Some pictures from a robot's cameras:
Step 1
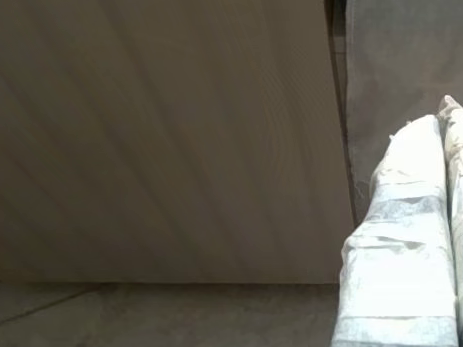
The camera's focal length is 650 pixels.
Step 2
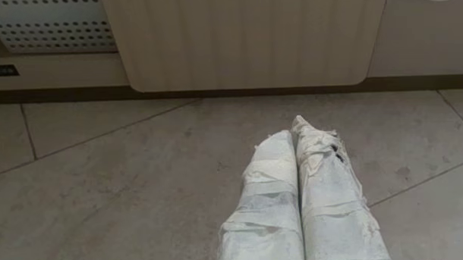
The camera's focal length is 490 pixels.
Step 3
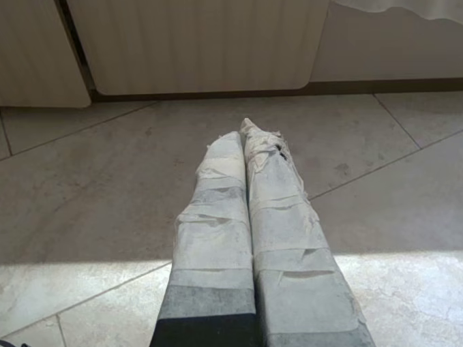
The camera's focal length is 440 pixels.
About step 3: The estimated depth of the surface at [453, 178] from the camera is eighty-four centimetres.
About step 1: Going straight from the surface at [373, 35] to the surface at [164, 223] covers thirty centimetres.
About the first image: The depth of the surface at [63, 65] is forty-three centimetres.
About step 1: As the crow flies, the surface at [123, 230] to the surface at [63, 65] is twenty-four centimetres.
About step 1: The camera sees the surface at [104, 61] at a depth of forty-two centimetres.
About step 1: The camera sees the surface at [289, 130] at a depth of forty-six centimetres.
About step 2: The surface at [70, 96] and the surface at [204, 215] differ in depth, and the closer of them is the surface at [204, 215].
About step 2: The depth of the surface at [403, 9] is seventy-five centimetres.
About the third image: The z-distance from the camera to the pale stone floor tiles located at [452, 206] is eighty-one centimetres.
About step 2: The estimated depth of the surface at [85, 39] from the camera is ninety centimetres.
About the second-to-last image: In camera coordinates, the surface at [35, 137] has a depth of ninety-one centimetres.
